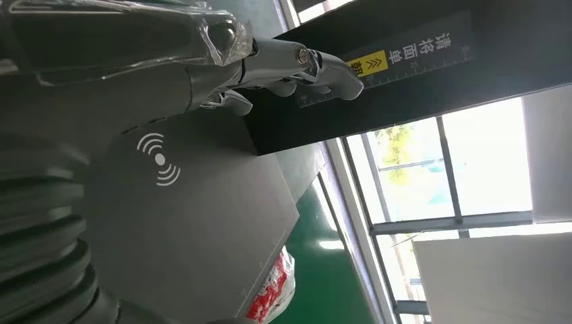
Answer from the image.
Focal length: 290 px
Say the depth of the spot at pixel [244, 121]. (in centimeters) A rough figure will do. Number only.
35
